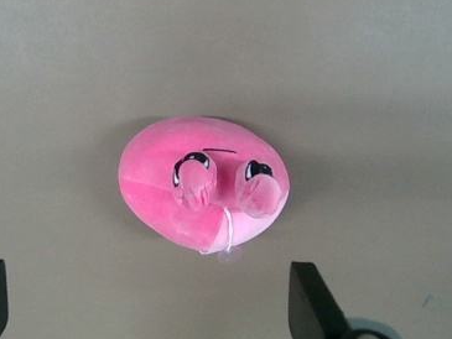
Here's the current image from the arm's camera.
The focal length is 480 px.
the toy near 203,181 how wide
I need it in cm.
approximately 18.4 centimeters
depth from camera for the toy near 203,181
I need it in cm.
approximately 44.4 centimeters
